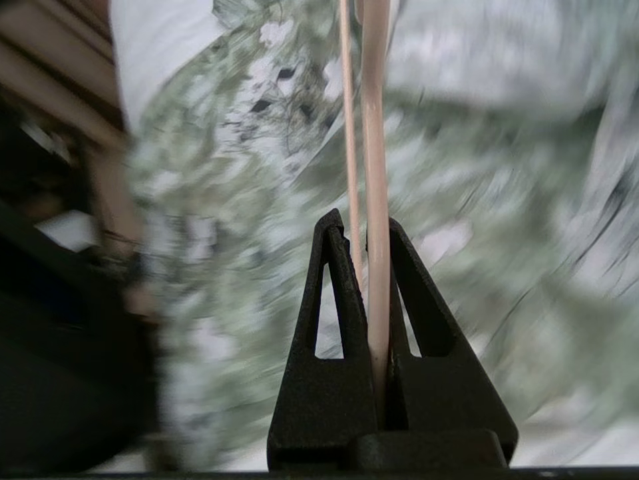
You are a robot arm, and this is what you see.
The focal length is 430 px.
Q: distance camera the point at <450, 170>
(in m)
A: 0.319 m
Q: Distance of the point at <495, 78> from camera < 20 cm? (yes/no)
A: no
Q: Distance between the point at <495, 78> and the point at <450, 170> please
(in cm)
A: 8.0 cm
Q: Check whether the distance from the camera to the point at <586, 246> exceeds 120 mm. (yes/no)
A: yes
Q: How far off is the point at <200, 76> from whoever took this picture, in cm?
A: 51.5 cm
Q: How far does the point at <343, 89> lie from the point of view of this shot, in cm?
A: 37.9 cm
